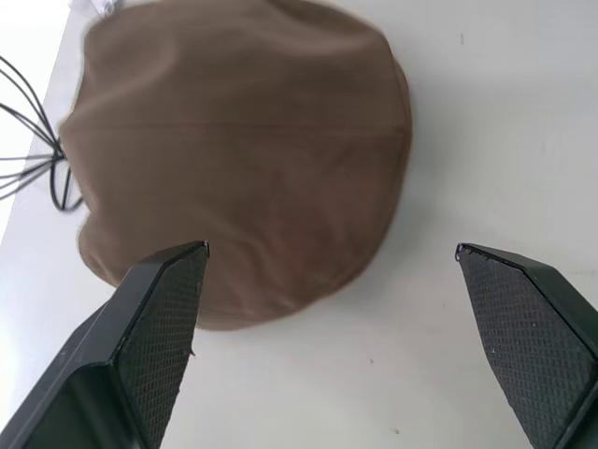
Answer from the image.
What's the difference between how far the spot at pixel (166,118) is and how far the spot at pixel (548,413) is from the camera, in millimeters? Just the number.
84
Can you tell how far the spot at pixel (135,379) is from the camera, in millimeters? Just the number.
60
If you measured from the camera, would the spot at pixel (147,398) or the spot at pixel (235,33) be closer?
spot at pixel (147,398)
